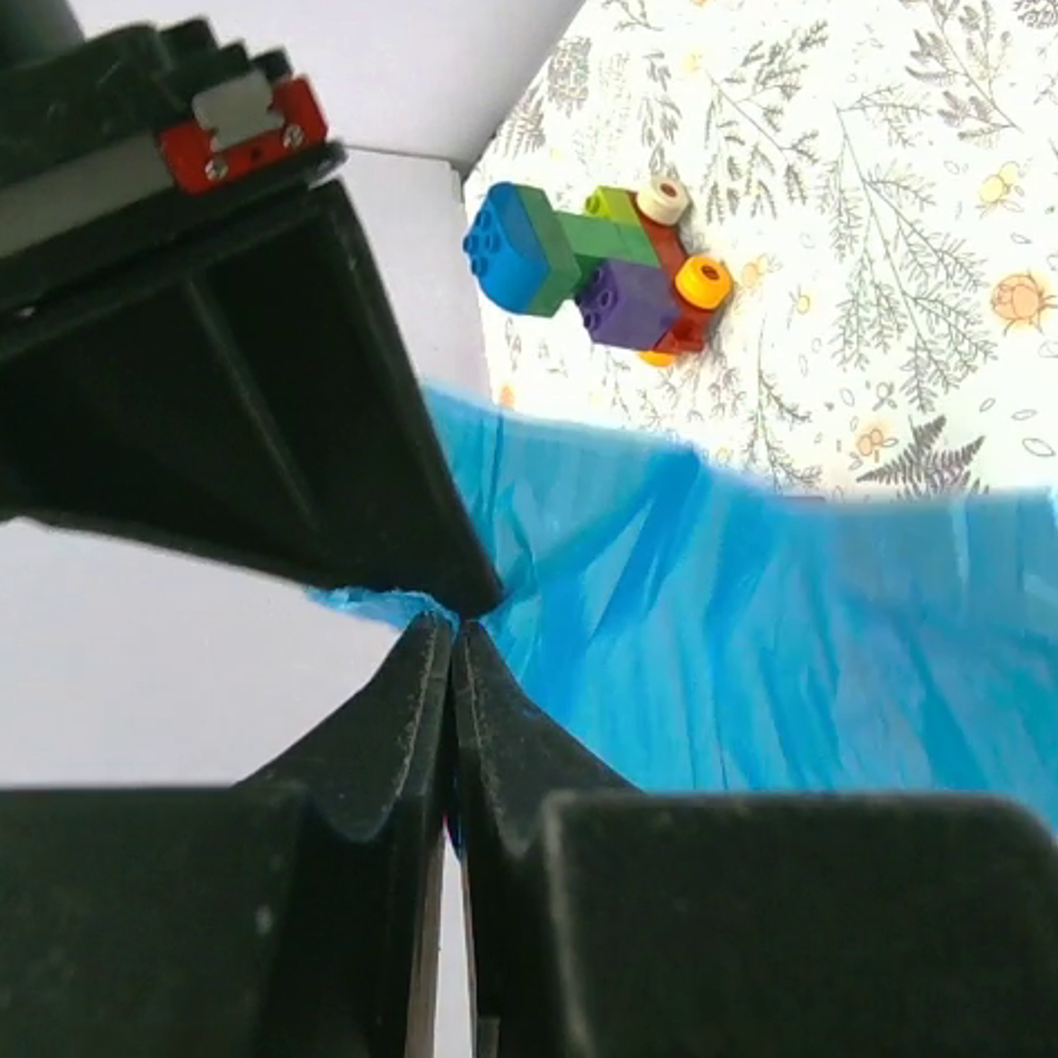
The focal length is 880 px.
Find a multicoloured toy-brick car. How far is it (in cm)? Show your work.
Position in the image: (645, 296)
Edge pixels: (481, 205), (729, 295)
Apparent size = √((729 − 481)² + (295 − 205)²) = 264 px
True size ≈ 13.7 cm
Distance = focal length × true size / apparent size = 880 × 13.7 / 264 = 45.7 cm
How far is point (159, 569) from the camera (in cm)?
62.5
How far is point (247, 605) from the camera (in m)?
0.639
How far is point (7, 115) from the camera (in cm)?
9.6
